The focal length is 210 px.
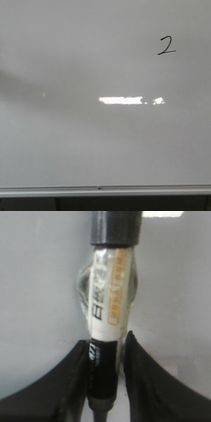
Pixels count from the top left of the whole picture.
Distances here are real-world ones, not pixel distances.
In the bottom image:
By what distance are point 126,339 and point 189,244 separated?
0.190ft

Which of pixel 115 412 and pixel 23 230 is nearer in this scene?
pixel 23 230

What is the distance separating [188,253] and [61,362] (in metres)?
0.081

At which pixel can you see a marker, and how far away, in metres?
(107, 312), 0.097 metres

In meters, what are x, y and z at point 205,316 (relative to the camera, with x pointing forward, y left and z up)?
(0.122, -0.056, 0.000)

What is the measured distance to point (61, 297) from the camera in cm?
11.1

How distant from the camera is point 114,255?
91 millimetres

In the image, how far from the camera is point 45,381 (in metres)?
0.078

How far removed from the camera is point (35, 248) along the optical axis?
0.331 feet

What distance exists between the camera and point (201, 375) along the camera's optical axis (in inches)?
5.40

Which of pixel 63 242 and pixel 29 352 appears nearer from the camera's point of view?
pixel 63 242

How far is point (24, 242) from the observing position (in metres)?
0.099

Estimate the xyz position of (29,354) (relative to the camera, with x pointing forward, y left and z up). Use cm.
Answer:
(12.2, 4.2, -2.1)

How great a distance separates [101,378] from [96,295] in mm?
41

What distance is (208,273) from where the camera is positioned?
11.2cm

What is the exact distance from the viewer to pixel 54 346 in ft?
0.398
